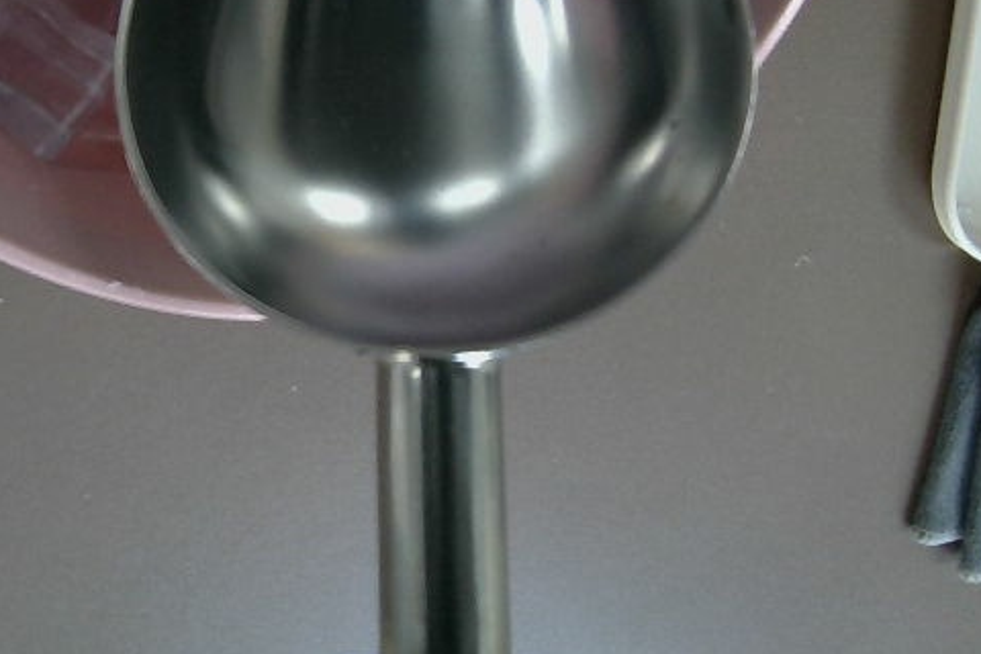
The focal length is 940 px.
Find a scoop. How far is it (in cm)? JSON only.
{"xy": [438, 97], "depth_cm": 13.2}
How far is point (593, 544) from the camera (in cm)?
31.7
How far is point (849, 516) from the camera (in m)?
0.344
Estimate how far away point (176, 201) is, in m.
0.131
